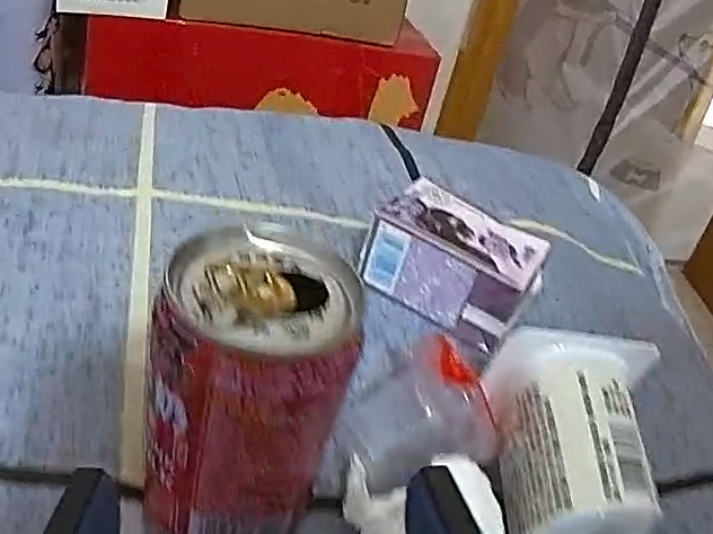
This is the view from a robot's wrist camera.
Operator: Is the small purple carton's width under 10 cm?
Robot: Yes
